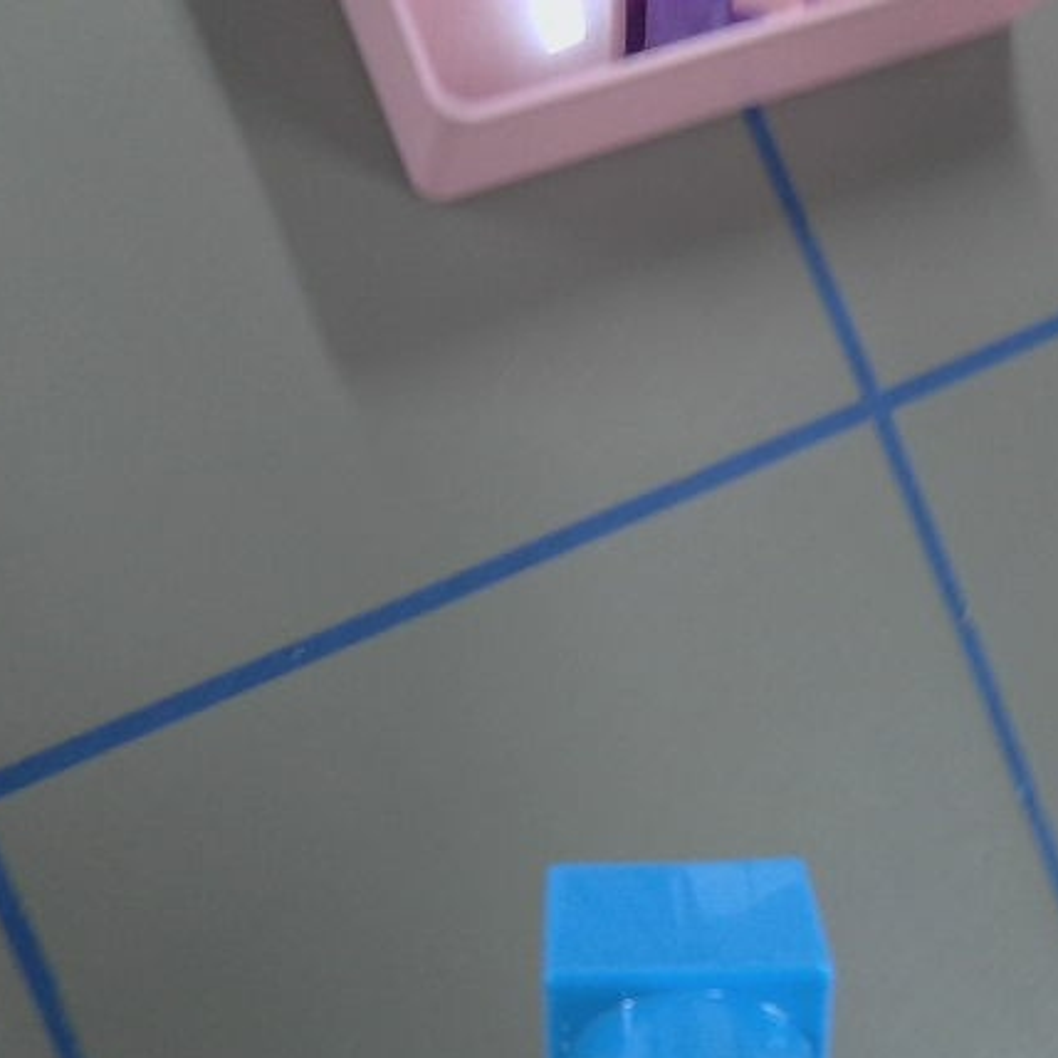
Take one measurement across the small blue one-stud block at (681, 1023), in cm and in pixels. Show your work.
Actual span ≈ 3.9 cm
Opposite edges: (550, 1023), (829, 1023)
Span in pixels = 829 - 550 = 279 px
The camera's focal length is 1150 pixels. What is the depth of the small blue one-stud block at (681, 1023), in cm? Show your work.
Distance = focal length * actual span / span in pixels = 1150 * 3.9 / 279 = 16.1 cm
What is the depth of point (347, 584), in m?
0.454
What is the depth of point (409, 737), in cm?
45.7
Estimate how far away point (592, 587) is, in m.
0.479
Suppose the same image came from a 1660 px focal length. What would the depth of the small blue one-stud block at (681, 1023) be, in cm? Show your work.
Distance = focal length * actual span / span in pixels = 1660 * 3.9 / 279 = 23.2 cm
